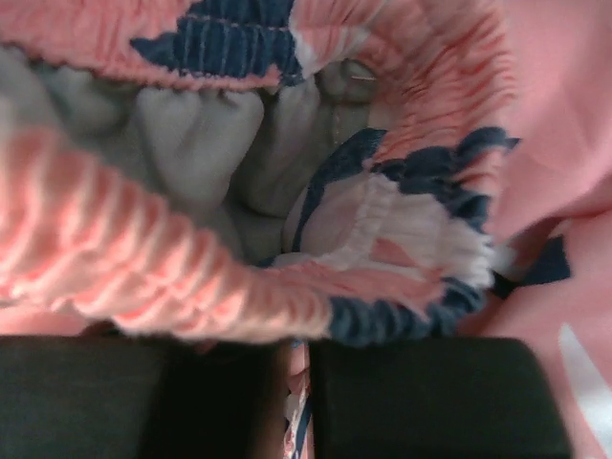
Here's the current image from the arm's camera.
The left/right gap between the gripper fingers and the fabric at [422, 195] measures 33 millimetres to the right.
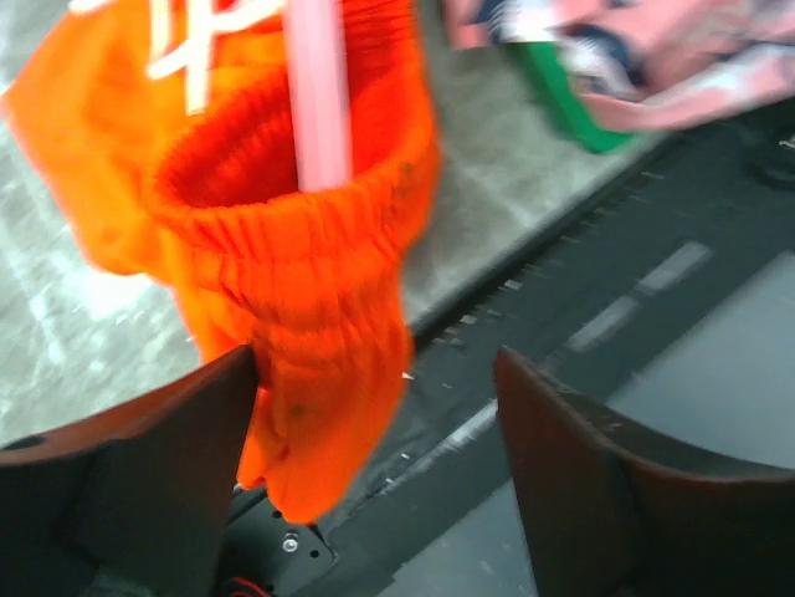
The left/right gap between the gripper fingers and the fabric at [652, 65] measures 144 millimetres to the right.
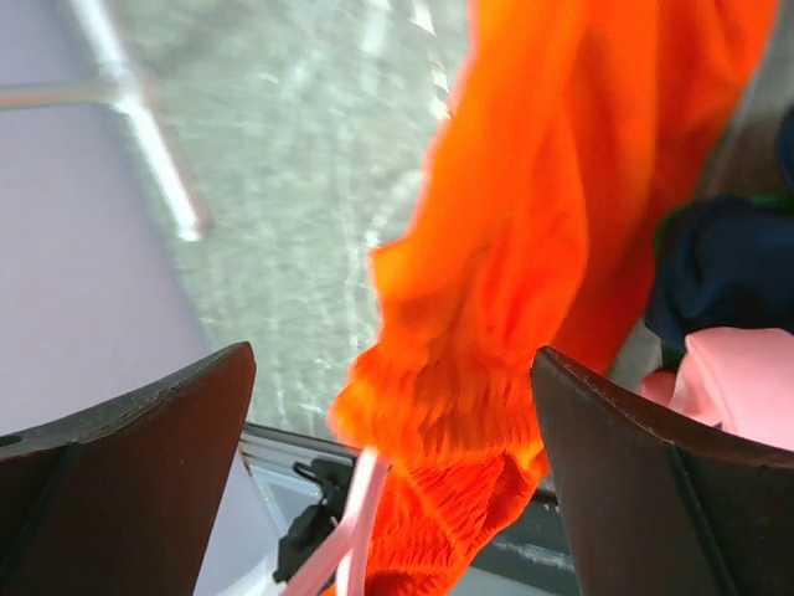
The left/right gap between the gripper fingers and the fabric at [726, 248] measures 144 millimetres to the right.
